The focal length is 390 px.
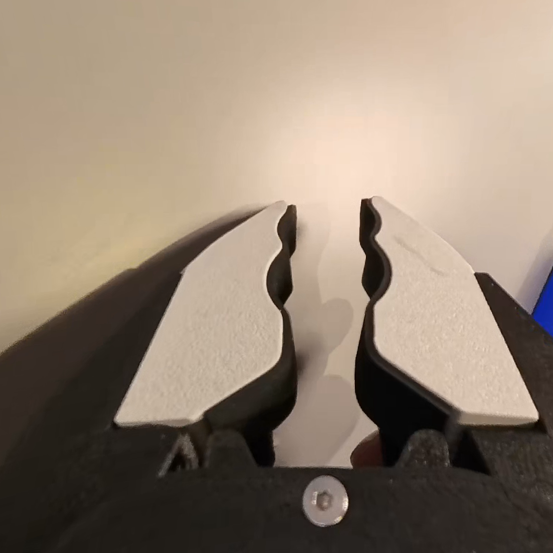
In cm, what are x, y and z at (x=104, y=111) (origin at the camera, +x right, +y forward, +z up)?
(-4.9, 11.8, 4.9)

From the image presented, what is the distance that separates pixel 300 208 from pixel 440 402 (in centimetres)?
10.0

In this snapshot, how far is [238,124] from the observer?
0.137 metres

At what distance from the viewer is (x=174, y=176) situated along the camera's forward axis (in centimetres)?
12.8

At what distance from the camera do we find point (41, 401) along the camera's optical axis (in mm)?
115

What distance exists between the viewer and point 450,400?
65mm

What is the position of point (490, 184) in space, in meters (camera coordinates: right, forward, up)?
(0.131, 0.215, 0.056)

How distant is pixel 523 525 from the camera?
1.87 inches

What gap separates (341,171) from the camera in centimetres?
16.0

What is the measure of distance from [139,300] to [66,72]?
6.8cm

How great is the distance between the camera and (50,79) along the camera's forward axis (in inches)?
4.37

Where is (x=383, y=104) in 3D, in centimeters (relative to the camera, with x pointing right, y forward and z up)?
(5.1, 17.1, 8.2)

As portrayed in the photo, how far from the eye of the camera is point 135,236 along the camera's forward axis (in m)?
0.123

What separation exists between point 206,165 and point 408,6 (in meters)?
0.142

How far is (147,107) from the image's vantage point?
123 millimetres

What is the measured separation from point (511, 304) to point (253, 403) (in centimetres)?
5.8

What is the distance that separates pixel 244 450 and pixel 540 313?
0.244 metres
